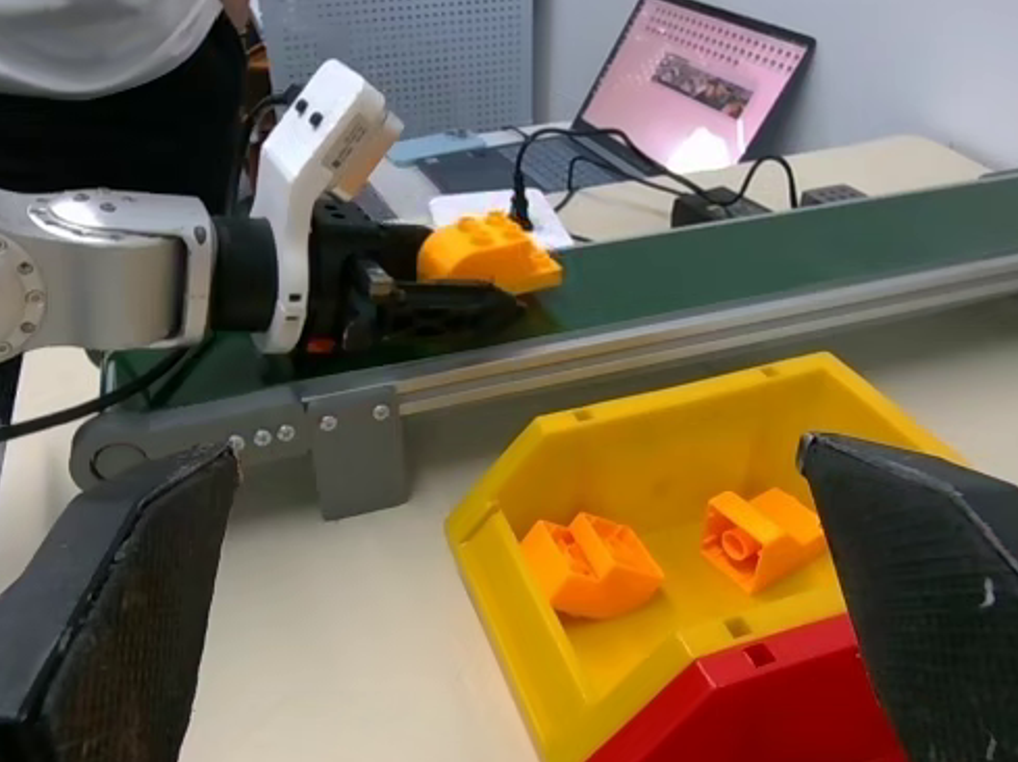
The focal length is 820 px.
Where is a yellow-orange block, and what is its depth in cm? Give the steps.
Pixel: (494, 250)
Opposite edges: (427, 241), (555, 261)
Size in the image = √((555 - 427)² + (261 - 241)²) = 130 px
Actual size ≈ 6.1 cm
Distance = focal length · actual size / size in the image = 820 · 6.1 / 130 = 38.5 cm
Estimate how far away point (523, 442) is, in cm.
32.8
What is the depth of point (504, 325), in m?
0.39
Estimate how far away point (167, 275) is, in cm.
30.3
